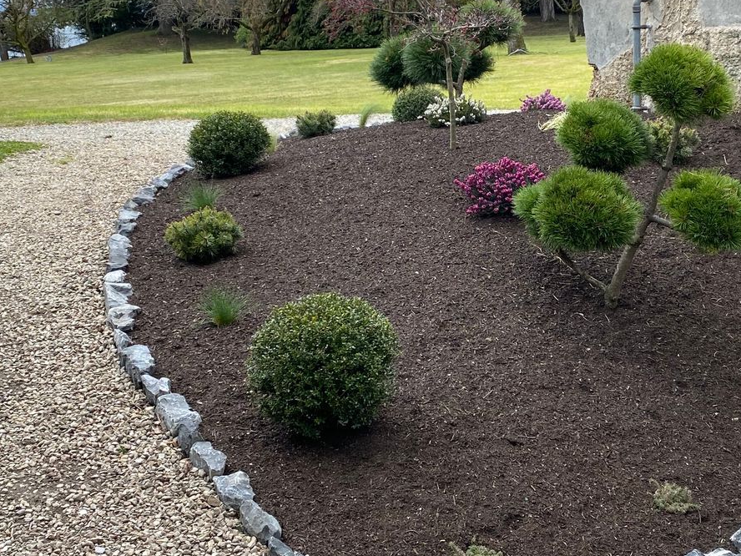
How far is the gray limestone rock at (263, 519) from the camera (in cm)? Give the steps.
Edges: (240, 504), (281, 537)
Physical size ≈ 21.3 cm
Size in pixels = sqrt((281 - 240)^2 + (537 - 504)^2) = 53 px
Focal length ≈ 1010 px
Distance = focal length * physical size / size in pixels = 1010 * 21.3 / 53 = 405.9 cm
